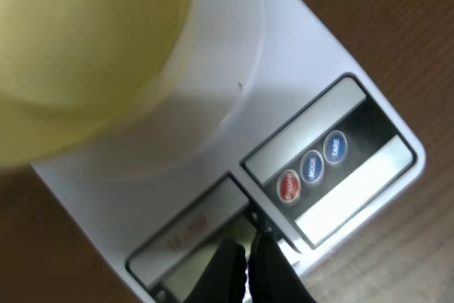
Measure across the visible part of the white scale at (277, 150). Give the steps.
Real size ≈ 14.9 cm
Edge pixels: (102, 255), (343, 49)
Size in pixels = √((343 − 102)² + (255 − 49)²) = 317 px
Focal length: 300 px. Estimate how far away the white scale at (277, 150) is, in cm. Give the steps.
Depth = focal length × real size ÷ size in pixels = 300 × 14.9 ÷ 317 = 14.1 cm
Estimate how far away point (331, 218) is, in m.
0.143
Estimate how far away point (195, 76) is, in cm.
12.5
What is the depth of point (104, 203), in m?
0.138
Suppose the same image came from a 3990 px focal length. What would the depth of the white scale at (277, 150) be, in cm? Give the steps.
Depth = focal length × real size ÷ size in pixels = 3990 × 14.9 ÷ 317 = 187.5 cm
